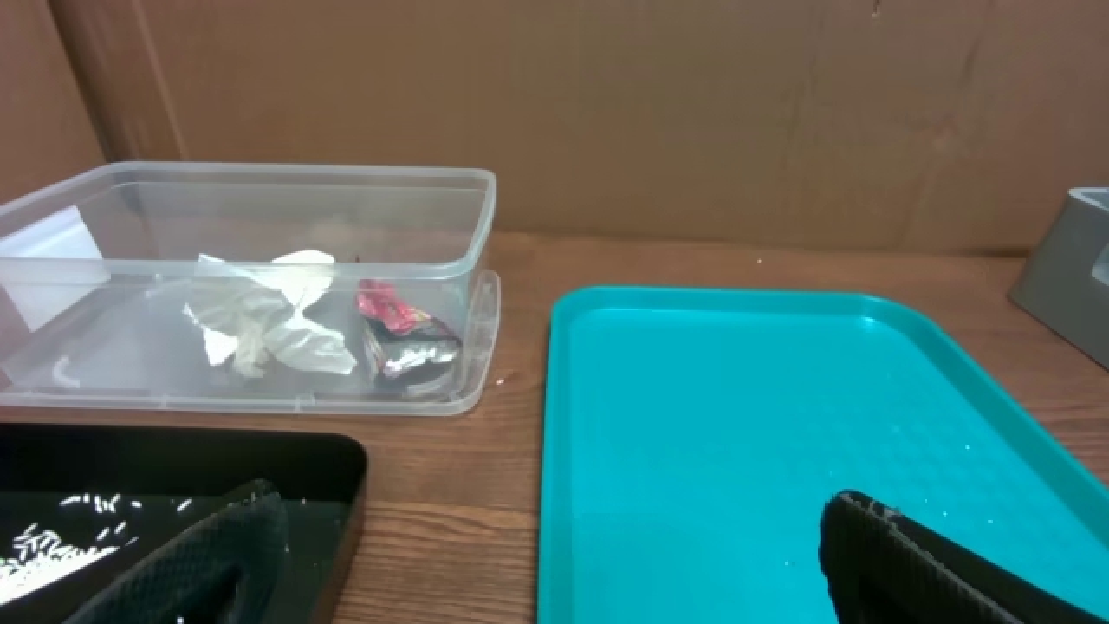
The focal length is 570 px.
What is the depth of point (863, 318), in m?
0.469
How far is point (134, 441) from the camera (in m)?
0.281
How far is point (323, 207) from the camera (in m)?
0.460
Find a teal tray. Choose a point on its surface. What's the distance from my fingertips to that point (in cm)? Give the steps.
Where the fingertips would meet: at (551, 513), depth ≈ 9.5 cm
Teal tray: at (761, 432), depth ≈ 35.4 cm
Ahead = object depth − fingertip depth = 35.4 − 9.5 = 25.9 cm
Right of the fingertips ≈ 13.0 cm
Down from the fingertips ≈ 4.1 cm
Total distance = √(ahead² + right² + down²) = √(25.9² + 13.0² + 4.1²) = 29.3 cm
